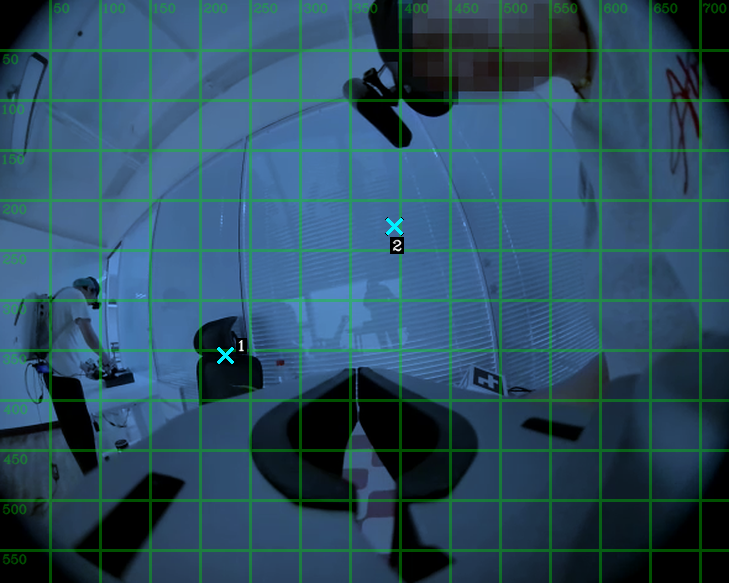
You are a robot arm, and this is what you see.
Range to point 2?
758 millimeters.
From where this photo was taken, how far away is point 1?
638 millimeters.
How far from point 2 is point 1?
895 millimeters.
